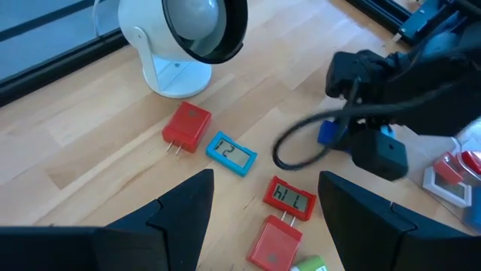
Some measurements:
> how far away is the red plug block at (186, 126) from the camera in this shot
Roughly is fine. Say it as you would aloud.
Thirty-two centimetres.
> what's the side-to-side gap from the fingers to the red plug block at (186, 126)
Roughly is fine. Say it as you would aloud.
Left: eight centimetres.
